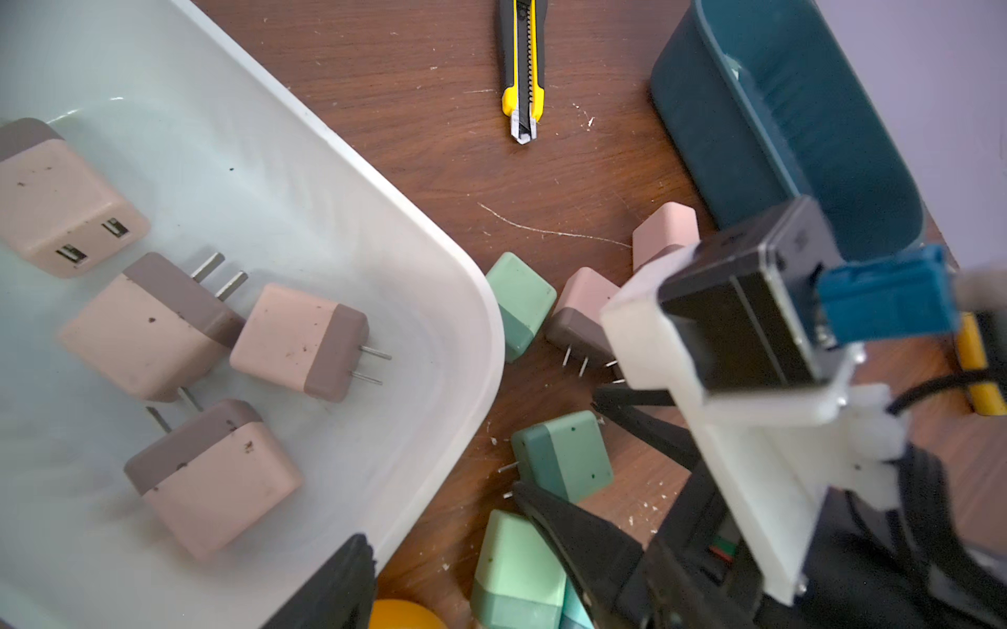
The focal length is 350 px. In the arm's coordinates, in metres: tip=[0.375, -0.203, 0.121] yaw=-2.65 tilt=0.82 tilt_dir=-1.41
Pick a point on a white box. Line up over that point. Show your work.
White box: pixel (485, 326)
Where the gripper would land: (441, 501)
Error right in the image ≈ 0.006 m
Error up in the image ≈ 0.071 m
Image right, in the arm's axes = (cos(yaw), sin(yaw)) = (cos(-2.65), sin(-2.65)) = (-0.882, -0.472)
Image up, in the arm's axes = (-sin(yaw), cos(yaw)) = (0.472, -0.882)
Move = error right × image right + error up × image up = 0.006 × (-0.882, -0.472) + 0.071 × (0.472, -0.882) = (0.028, -0.065) m
Goal = tip + move = (0.375, -0.203) + (0.028, -0.065) = (0.403, -0.268) m
Distance to move = √(0.028² + (-0.065)²) = 0.071 m
Lined up already (within 0.02 m)? 0.071 ≥ 0.02, so no
